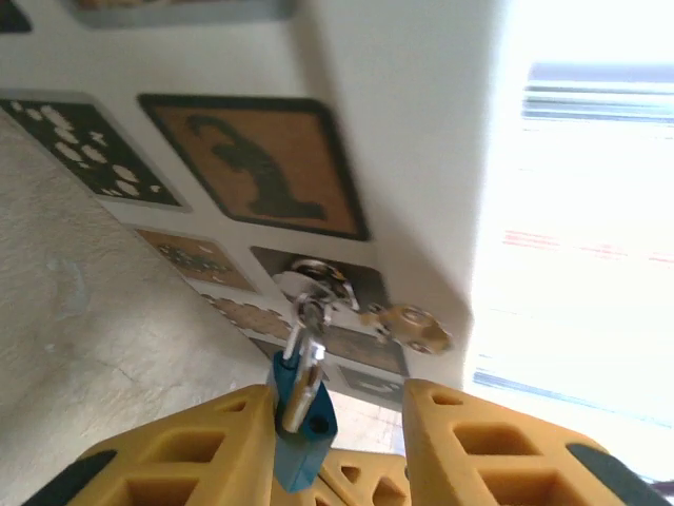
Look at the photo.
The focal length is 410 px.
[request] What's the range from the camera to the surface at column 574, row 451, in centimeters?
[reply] ~6.1 centimeters
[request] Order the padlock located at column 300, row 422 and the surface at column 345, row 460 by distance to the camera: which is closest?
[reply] The padlock located at column 300, row 422
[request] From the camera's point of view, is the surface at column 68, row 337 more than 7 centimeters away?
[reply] Yep
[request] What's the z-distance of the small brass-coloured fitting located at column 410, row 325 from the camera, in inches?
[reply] ~3.5 inches
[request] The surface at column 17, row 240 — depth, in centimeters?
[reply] ~7.8 centimeters
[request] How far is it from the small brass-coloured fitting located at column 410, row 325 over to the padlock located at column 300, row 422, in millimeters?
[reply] ~31 millimeters
